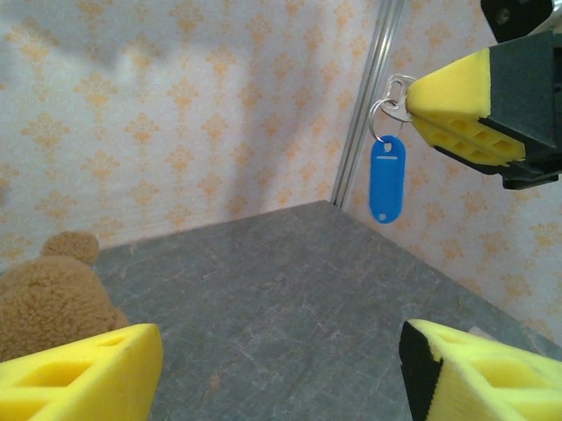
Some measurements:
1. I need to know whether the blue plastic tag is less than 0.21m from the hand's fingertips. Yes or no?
Yes
